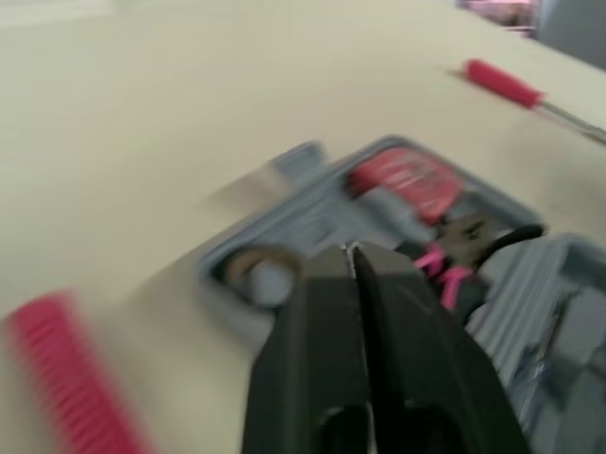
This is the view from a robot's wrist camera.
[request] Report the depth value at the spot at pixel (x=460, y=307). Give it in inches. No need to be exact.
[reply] 9 inches
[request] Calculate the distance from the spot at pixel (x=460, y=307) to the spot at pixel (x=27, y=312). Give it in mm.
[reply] 180 millimetres
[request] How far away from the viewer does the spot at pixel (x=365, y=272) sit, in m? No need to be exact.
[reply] 0.08 metres
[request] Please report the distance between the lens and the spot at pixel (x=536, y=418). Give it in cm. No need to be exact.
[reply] 19 centimetres
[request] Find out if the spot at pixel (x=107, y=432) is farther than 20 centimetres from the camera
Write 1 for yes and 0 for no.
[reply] 0
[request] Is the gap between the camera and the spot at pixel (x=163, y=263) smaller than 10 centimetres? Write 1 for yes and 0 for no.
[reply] 0
